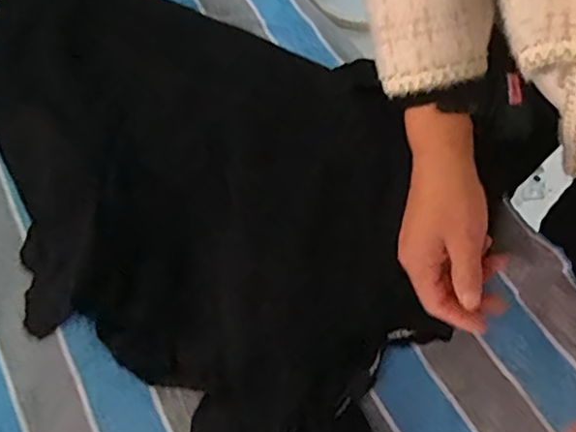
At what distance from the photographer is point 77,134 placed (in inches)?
25.38

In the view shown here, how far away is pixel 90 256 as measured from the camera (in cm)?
56.7

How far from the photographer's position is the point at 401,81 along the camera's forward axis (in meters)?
0.412

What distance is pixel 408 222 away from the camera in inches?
16.98

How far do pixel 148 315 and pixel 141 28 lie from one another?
1.154 ft

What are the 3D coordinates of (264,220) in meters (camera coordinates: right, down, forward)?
(-0.021, 0.004, 0.580)

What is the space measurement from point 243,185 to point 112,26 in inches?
10.86

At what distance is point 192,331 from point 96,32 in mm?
382

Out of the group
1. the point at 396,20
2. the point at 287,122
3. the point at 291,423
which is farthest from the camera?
the point at 287,122

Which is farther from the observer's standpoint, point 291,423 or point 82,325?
point 82,325

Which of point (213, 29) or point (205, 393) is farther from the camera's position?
point (213, 29)

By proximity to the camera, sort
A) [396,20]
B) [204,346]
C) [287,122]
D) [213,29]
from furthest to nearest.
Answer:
[213,29] → [287,122] → [204,346] → [396,20]

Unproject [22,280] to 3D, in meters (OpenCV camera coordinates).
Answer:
(-0.251, 0.061, 0.595)

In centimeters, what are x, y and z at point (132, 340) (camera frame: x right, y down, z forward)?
(-13.6, 10.9, 54.3)

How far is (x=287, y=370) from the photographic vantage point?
1.681 feet

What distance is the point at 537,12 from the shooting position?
12.69 inches

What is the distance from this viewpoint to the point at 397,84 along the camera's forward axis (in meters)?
0.415

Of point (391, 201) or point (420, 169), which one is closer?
point (420, 169)

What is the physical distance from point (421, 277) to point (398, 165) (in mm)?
161

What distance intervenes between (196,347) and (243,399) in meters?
0.065

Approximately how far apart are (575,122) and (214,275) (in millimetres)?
336

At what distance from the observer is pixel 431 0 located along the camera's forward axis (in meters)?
0.388

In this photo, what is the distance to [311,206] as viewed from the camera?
0.577 metres
